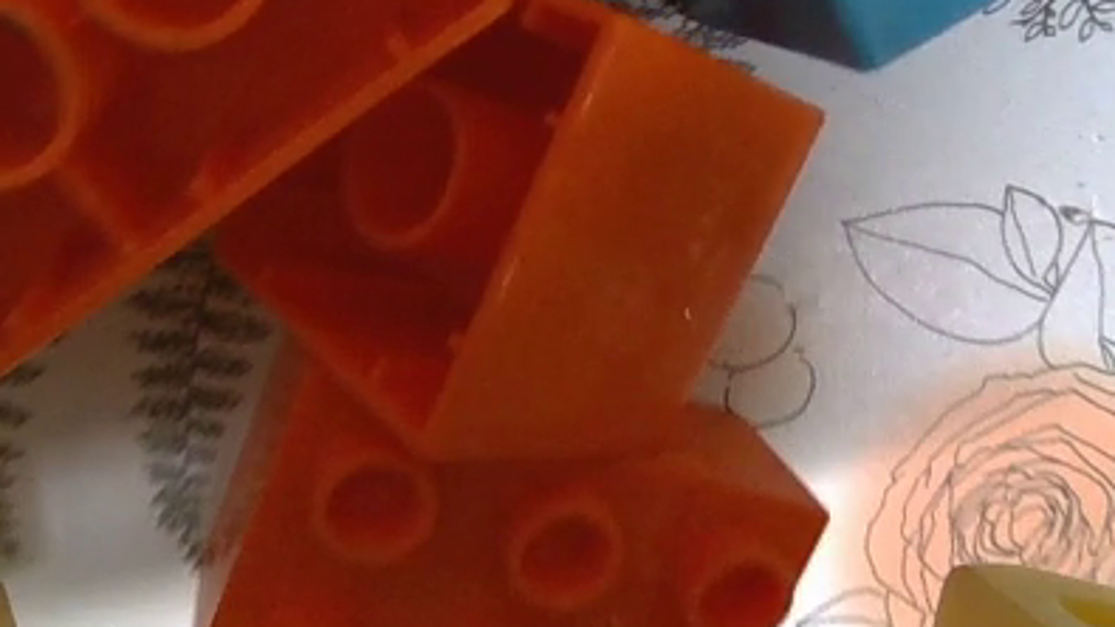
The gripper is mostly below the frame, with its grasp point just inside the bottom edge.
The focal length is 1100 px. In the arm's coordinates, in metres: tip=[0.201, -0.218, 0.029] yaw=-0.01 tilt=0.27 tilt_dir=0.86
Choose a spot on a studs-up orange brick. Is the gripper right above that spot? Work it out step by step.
Studs-up orange brick: pixel (503, 591)
Where the gripper would land: (476, 621)
Gap right in the image ~ 0.002 m
Gap up in the image ~ 0.005 m
Image right, in the arm's axes = (cos(yaw), sin(yaw)) = (cos(-0.01), sin(-0.01)) = (1.000, -0.010)
Image up, in the arm's axes = (-sin(yaw), cos(yaw)) = (0.010, 1.000)
Move = gap right * image right + gap up * image up = 0.002 * (1.000, -0.010) + 0.005 * (0.010, 1.000) = (0.002, 0.005) m
New position = tip + move = (0.201, -0.218) + (0.002, 0.005) = (0.203, -0.213) m
Length of the move = sqrt(0.002**2 + 0.005**2) = 0.005 m
Lined up (within 0.02 m)? 0.005 < 0.02, so yes
